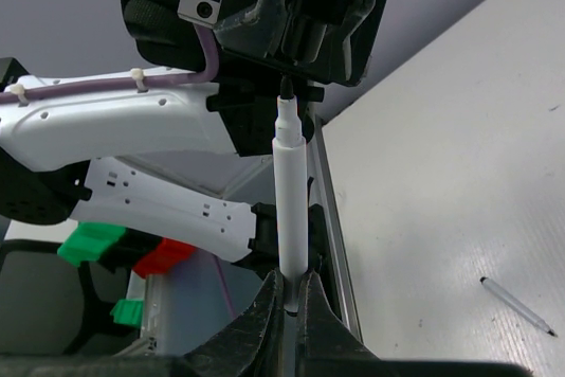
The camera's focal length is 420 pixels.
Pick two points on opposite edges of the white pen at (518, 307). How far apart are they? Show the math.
Actual size ≈ 8.8 cm
Edges: (481, 278), (555, 336)
Size in the image = sqrt((555 - 481)^2 + (336 - 278)^2) = 94 px
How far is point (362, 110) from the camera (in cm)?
68.5
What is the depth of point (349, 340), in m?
0.087
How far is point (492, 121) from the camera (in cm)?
50.7
